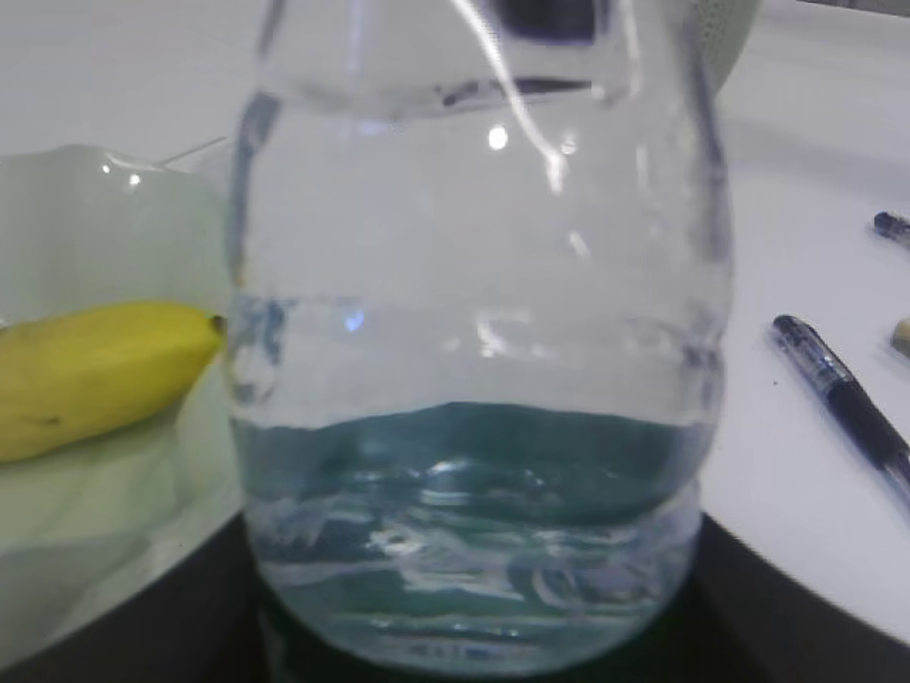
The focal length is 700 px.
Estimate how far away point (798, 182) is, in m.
0.37
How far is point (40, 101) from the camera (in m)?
0.45
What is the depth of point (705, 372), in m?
0.25
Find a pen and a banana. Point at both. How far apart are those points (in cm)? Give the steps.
Pen: pixel (832, 380), depth ~ 23.8 cm
Banana: pixel (87, 373), depth ~ 19.6 cm
Offset across the image ~ 22.9 cm
Depth offset = 23.8 - 19.6 = 4.2 cm
Straight-line distance = sqrt(offset across the image**2 + depth offset**2) = sqrt(22.9**2 + 4.2**2) = 23.3 cm
